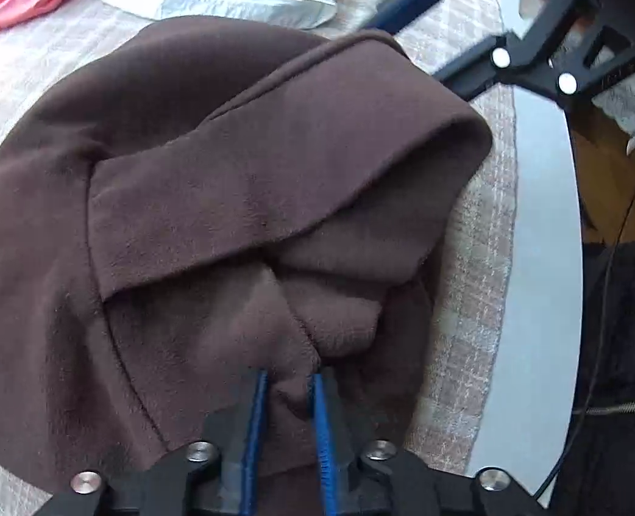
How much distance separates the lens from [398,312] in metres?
0.143

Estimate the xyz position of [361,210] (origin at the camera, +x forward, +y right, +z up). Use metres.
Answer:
(0.123, 0.014, 0.016)

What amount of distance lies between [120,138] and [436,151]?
126 mm

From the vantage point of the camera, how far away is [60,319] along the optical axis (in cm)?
11.2

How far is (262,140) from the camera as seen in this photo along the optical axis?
125 mm

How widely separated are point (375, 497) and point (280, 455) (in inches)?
1.93

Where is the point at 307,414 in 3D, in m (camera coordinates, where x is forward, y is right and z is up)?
(0.109, -0.003, -0.048)

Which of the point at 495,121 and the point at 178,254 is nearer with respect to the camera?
the point at 178,254

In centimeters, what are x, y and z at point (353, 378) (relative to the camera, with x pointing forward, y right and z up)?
(12.9, 1.3, -4.3)

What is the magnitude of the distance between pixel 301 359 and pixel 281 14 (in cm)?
22.9

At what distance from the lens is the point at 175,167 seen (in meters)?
0.127

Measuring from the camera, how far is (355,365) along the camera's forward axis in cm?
13.2

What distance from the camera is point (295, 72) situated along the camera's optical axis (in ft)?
0.408

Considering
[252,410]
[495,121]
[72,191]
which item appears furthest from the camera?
[495,121]

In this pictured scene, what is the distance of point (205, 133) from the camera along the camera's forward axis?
5.04 inches

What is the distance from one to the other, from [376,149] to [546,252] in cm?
14.7

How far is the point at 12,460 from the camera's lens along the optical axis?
9.7cm

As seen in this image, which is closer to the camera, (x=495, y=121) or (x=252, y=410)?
(x=252, y=410)

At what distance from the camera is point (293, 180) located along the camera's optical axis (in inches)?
4.82

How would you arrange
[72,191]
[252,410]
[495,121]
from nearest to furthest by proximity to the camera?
[252,410], [72,191], [495,121]

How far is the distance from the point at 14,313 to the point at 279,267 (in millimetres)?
111

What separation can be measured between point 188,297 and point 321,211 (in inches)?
2.14
